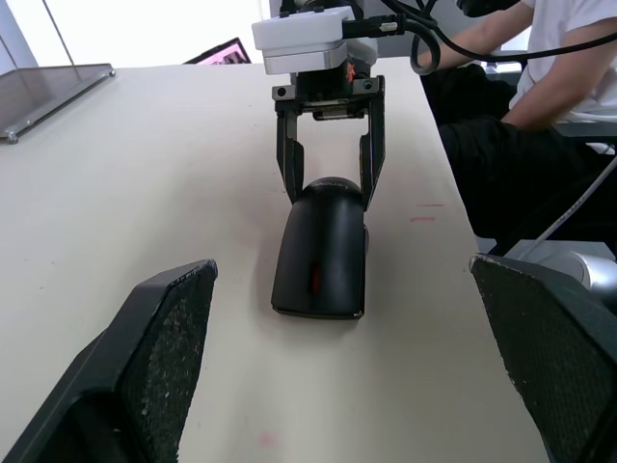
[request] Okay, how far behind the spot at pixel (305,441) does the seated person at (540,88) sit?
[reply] around 64.0 centimeters
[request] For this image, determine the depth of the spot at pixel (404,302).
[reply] around 24.5 centimeters
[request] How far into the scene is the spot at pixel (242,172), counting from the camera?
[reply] around 39.4 centimeters
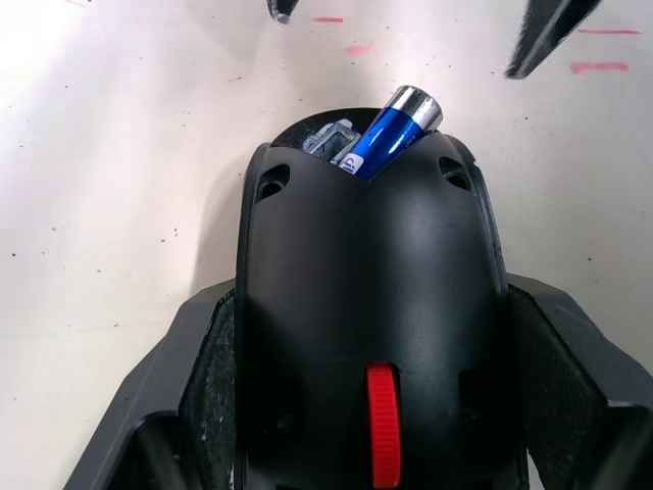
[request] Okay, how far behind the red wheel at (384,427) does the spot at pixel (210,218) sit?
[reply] around 5.4 centimeters
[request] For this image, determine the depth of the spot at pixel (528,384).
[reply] around 7.5 centimeters
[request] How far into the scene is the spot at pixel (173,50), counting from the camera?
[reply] around 15.2 centimeters
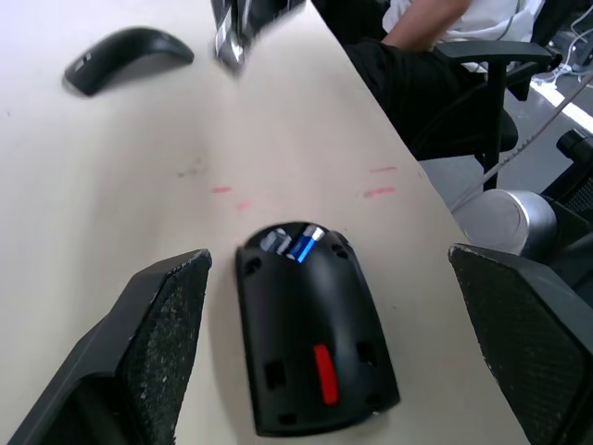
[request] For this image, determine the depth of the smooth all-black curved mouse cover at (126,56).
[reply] around 32.2 centimeters
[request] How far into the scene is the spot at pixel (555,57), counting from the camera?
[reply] around 77.1 centimeters
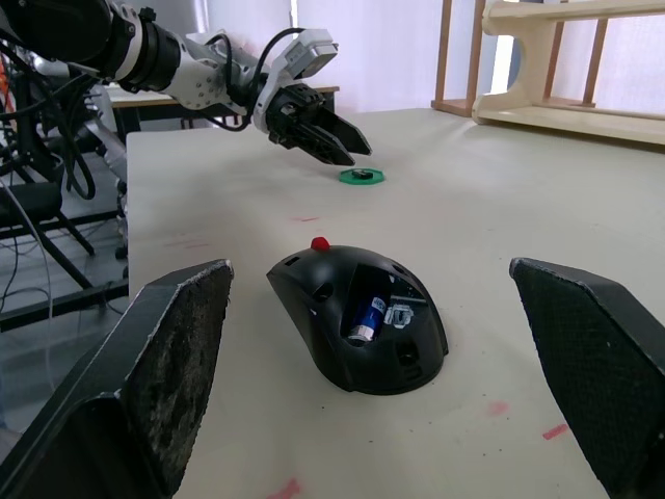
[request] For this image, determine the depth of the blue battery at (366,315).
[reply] around 17.6 centimeters
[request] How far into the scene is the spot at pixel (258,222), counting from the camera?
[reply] around 33.6 centimeters
